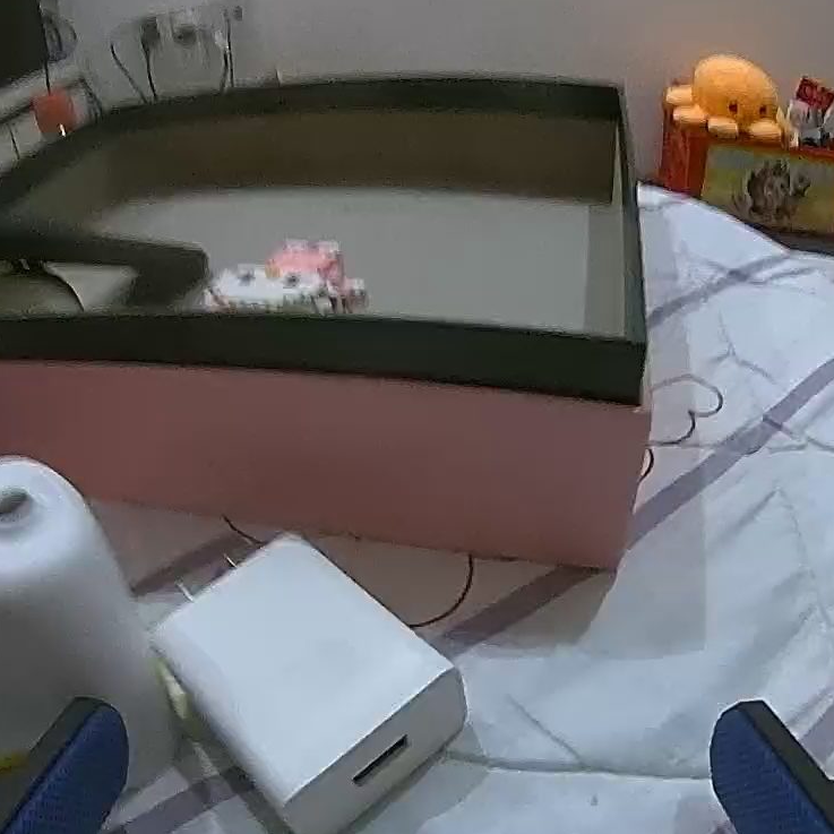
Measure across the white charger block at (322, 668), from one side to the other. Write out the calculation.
Physical span ≈ 3.7 cm
Opposite edges: (224, 748), (392, 613)
Span in pixels = √((392 - 224)² + (748 - 613)²) = 216 px
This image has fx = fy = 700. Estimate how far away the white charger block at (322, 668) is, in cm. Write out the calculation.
Distance = focal length · physical span / span in pixels = 700 · 3.7 / 216 = 12.0 cm
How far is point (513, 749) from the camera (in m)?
0.12
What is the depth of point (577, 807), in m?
0.11
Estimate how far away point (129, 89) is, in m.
1.08
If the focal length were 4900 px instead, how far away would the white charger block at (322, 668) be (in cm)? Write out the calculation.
Distance = focal length · physical span / span in pixels = 4900 · 3.7 / 216 = 83.9 cm
